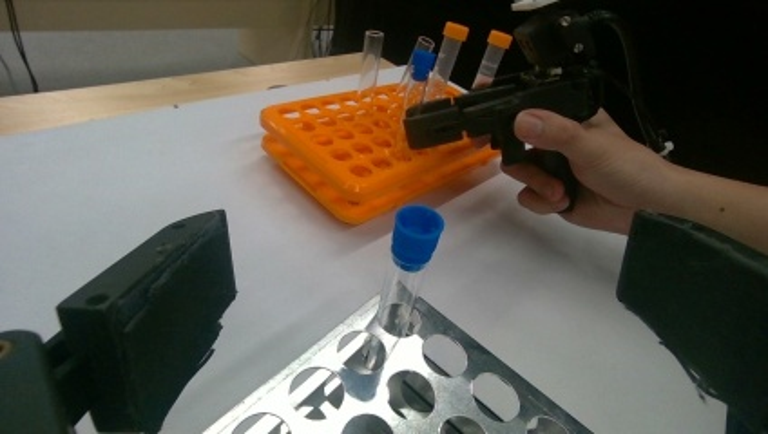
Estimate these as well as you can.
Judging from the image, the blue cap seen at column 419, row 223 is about 2.3cm long.
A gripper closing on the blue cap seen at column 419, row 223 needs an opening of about 1.5cm.
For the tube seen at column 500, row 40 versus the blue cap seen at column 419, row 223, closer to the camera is the blue cap.
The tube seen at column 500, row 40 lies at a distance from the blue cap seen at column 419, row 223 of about 29.9cm.
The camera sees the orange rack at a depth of 31.4cm.
